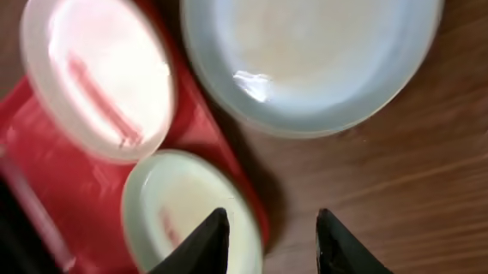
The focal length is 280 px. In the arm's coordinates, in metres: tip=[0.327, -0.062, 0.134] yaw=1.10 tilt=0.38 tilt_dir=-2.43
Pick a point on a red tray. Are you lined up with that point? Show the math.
Red tray: at (75, 181)
Where the gripper would land: (331, 120)
Gap right in the image ≈ -0.344 m
Gap up in the image ≈ -0.131 m
Image right, in the arm's axes = (cos(yaw), sin(yaw)) = (cos(1.10), sin(1.10)) = (0.454, 0.891)
Image up, in the arm's axes = (-sin(yaw), cos(yaw)) = (-0.891, 0.454)
Move = gap right × image right + gap up × image up = -0.344 × (0.454, 0.891) + (-0.131) × (-0.891, 0.454) = (-0.039, -0.366) m
Target = tip + move = (0.327, -0.062) + (-0.039, -0.366) = (0.288, -0.428) m
Distance to move = √((-0.039)² + (-0.366)²) = 0.368 m
Lined up (within 0.02 m)? 0.368 ≥ 0.02, so no
